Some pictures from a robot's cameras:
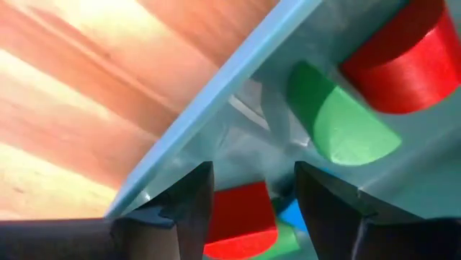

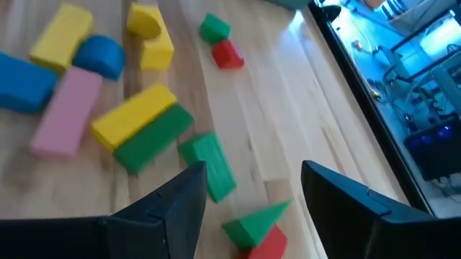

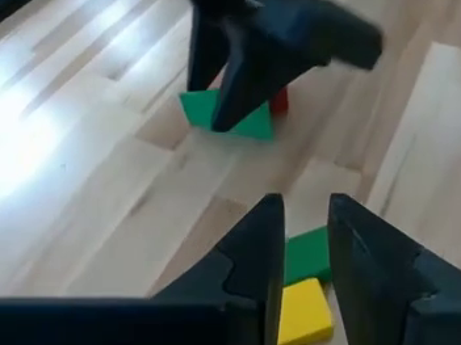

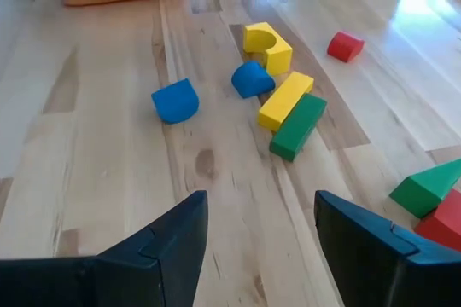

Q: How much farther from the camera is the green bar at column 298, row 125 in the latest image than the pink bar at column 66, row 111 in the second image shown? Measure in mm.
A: 76
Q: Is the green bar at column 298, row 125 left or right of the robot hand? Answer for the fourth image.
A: right
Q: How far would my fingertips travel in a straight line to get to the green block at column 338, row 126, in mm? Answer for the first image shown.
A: 42
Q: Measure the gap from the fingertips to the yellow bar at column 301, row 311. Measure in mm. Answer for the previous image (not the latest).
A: 109
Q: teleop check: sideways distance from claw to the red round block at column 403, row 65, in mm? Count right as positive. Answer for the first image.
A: +51
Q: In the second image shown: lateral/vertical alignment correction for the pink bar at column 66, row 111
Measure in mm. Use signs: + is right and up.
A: [-136, +8]
